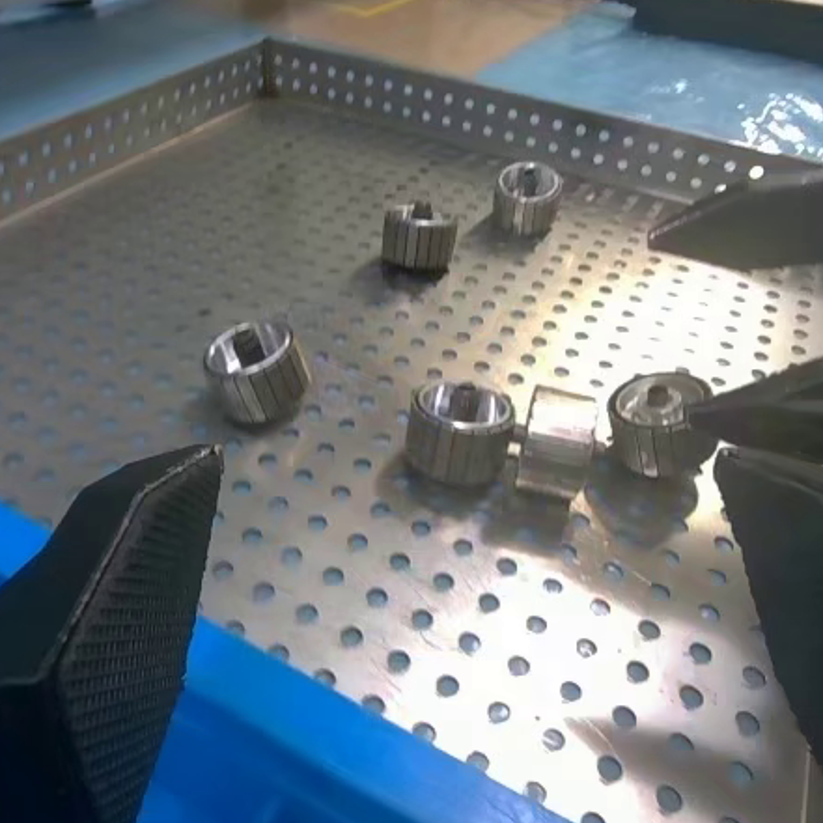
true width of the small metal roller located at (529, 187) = 0.032 meters
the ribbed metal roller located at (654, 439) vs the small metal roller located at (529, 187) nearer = The ribbed metal roller
